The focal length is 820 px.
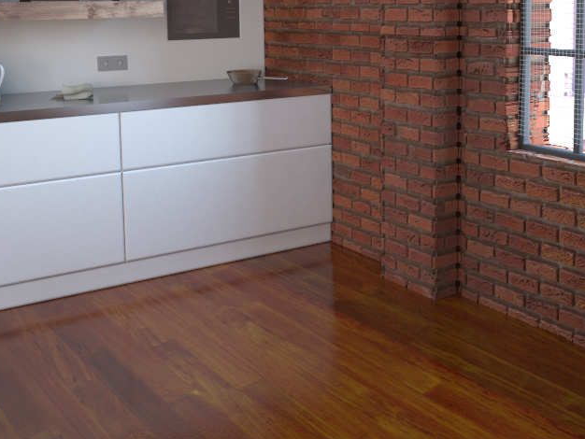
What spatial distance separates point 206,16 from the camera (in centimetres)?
466

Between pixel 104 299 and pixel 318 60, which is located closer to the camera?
pixel 104 299

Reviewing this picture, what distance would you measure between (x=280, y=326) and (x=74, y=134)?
125 centimetres

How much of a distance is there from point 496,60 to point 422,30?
1.16 ft

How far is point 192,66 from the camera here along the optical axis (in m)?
4.69

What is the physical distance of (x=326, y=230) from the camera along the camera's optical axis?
4.56 meters

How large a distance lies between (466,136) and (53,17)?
1.89 metres

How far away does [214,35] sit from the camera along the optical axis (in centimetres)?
471

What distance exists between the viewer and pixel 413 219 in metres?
3.73

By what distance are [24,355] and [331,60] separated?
2103 mm

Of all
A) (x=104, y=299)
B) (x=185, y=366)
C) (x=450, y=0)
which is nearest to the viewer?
(x=185, y=366)

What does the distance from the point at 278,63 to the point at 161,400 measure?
2.46m

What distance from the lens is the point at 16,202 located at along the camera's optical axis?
3.64 metres

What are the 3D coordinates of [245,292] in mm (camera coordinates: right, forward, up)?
(-212, 3857, -326)

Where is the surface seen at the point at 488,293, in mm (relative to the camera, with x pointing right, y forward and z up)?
(842, 3588, -315)

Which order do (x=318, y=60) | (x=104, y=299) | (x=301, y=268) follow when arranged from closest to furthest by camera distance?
(x=104, y=299) → (x=301, y=268) → (x=318, y=60)

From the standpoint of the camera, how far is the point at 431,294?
12.2ft

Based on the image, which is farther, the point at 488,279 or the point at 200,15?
the point at 200,15

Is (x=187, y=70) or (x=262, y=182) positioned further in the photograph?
(x=187, y=70)

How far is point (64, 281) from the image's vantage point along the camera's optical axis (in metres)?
3.85

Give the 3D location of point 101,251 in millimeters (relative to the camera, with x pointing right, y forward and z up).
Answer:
(-874, 3891, -140)

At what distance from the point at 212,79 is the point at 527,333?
2.36 meters

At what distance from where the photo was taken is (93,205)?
3.82 m
